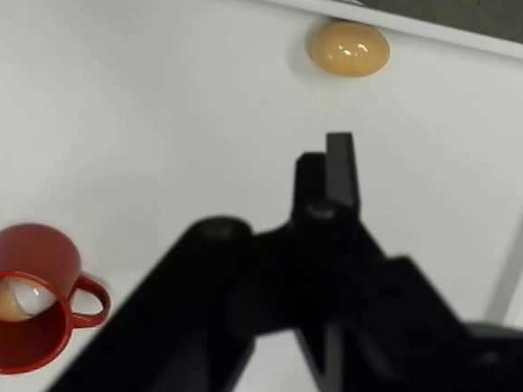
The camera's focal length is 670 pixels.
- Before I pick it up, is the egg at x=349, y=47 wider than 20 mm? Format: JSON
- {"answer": true}
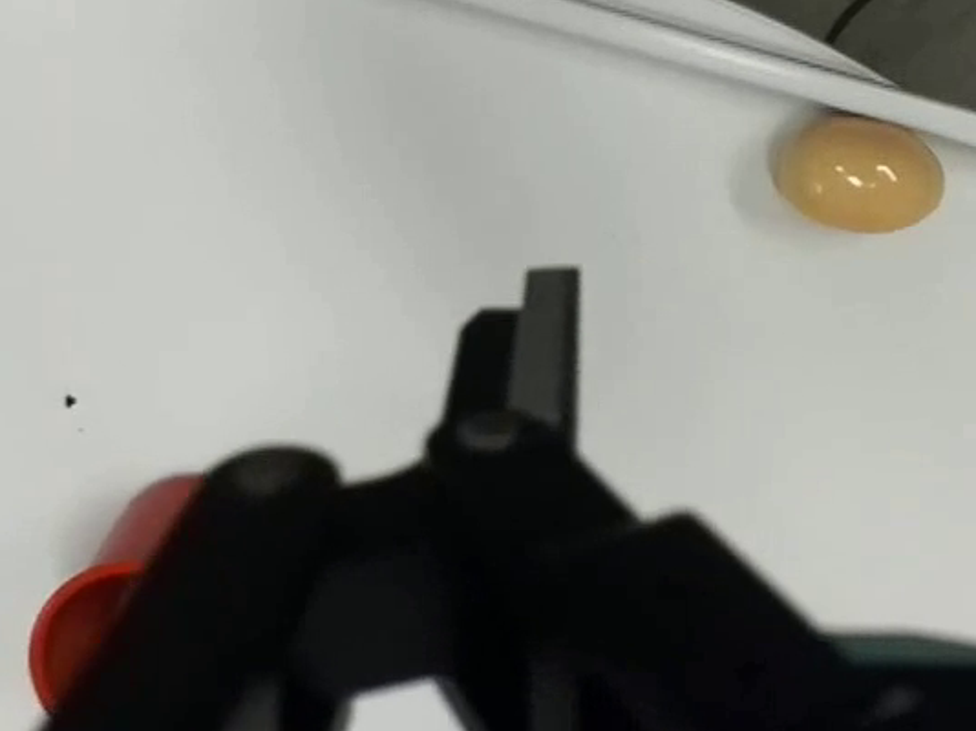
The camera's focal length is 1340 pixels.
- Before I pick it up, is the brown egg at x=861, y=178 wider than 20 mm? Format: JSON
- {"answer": true}
